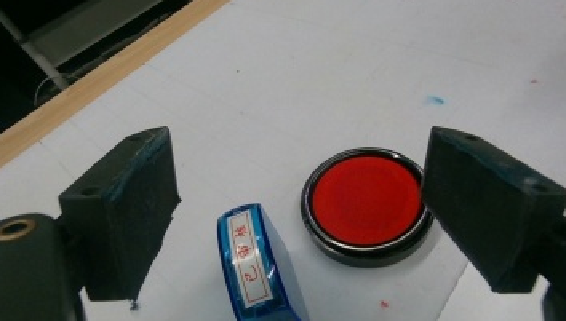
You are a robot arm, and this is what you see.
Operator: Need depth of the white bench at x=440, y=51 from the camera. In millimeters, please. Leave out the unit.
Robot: 259
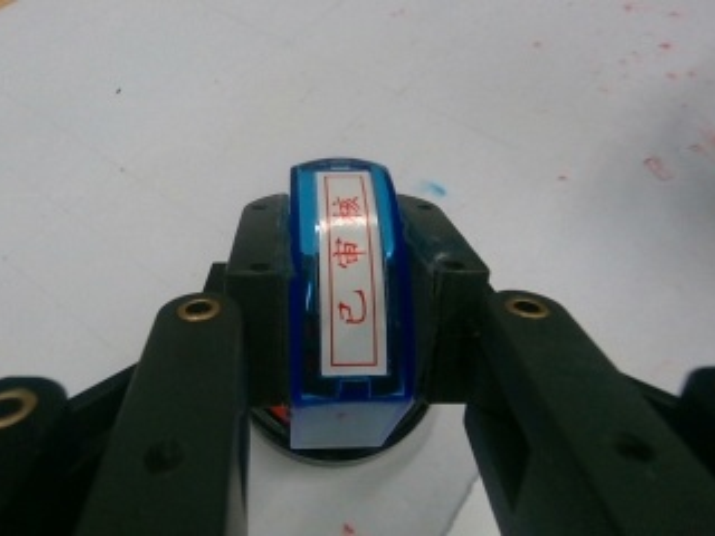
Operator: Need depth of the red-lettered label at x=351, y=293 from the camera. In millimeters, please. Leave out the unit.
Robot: 91
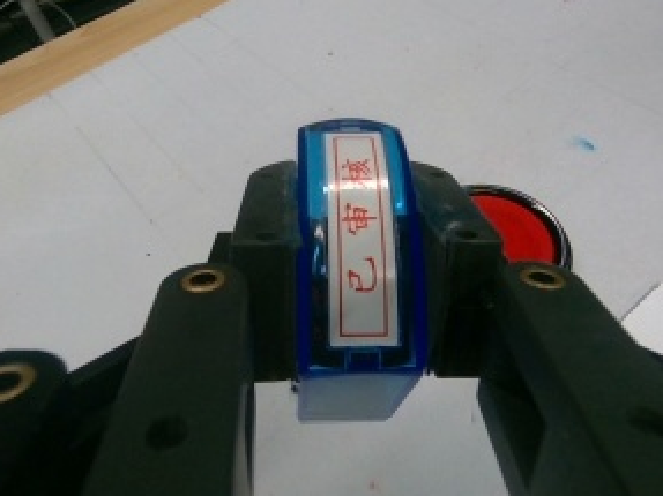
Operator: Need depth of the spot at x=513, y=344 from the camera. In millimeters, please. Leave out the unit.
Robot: 74
